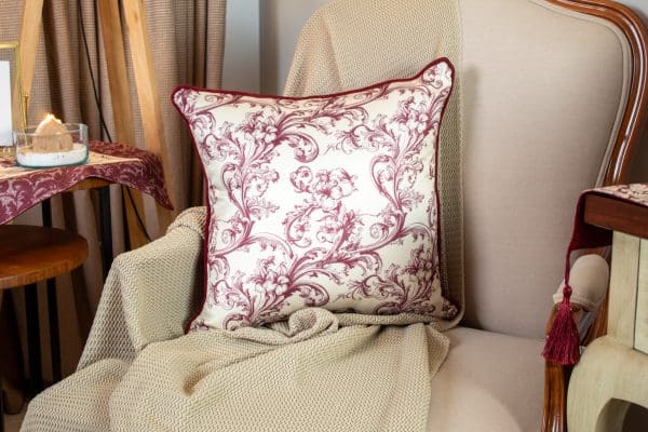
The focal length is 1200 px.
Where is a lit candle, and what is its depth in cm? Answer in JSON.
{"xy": [52, 136], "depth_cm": 233.5}
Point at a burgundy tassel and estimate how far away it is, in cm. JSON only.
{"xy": [563, 335], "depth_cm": 179.7}
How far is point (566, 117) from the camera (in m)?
2.16
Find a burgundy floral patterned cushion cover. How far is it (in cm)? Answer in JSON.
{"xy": [320, 201], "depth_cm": 210.8}
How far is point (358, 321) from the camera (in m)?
2.14
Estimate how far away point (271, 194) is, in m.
2.12
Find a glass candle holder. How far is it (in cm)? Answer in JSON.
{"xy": [51, 147], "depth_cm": 233.7}
